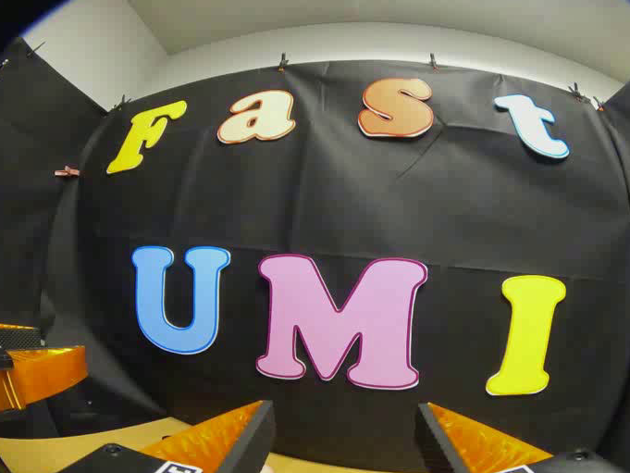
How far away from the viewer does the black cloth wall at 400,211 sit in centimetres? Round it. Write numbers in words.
Sixty-four centimetres

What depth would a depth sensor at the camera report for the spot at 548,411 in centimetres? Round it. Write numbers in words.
Forty-one centimetres

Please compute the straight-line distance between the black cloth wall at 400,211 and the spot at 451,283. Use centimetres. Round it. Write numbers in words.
Twenty-one centimetres

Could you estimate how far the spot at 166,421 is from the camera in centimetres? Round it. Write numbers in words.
Seventy-two centimetres

